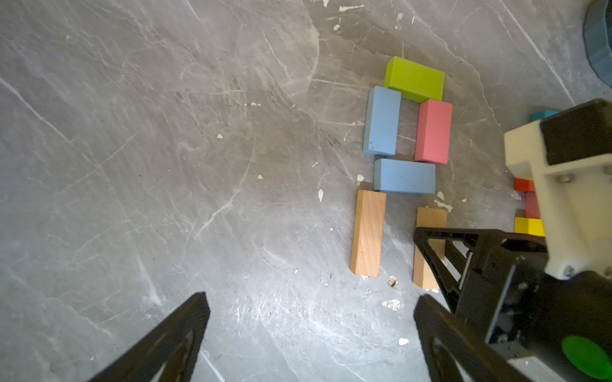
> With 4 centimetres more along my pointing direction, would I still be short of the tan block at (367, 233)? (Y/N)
Y
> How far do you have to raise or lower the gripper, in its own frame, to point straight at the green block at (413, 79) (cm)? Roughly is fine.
Up: 8 centimetres
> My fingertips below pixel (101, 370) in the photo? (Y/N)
N
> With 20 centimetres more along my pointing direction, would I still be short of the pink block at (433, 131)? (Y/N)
N
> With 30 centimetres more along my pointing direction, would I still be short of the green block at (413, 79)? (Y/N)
N
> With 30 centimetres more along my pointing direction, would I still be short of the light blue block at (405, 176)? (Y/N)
N
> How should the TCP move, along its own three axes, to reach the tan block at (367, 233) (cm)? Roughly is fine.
Right: 6 centimetres, then down: 4 centimetres, then forward: 10 centimetres
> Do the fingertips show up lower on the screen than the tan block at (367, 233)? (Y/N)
Y
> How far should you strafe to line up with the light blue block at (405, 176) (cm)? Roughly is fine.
Right: 10 centimetres
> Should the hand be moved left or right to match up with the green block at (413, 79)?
Right
